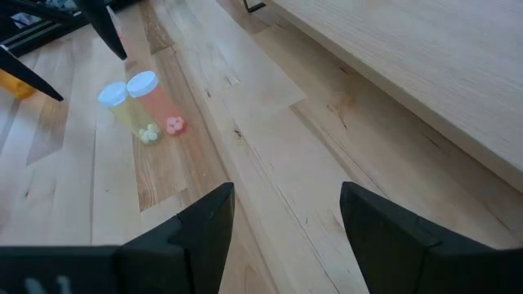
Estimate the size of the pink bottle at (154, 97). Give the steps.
Real size ≈ 6.5 cm
Edges: (134, 76), (185, 128)
Size in pixels = √((185 - 134)² + (128 - 76)²) = 73 px
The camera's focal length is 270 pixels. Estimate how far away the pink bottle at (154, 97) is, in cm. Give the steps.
Distance = focal length · real size / size in pixels = 270 · 6.5 / 73 = 24.0 cm
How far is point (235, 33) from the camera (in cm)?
36.4
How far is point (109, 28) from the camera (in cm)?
21.2
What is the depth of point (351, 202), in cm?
9.4
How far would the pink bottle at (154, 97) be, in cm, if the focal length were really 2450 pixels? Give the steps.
Distance = focal length · real size / size in pixels = 2450 · 6.5 / 73 = 218.2 cm
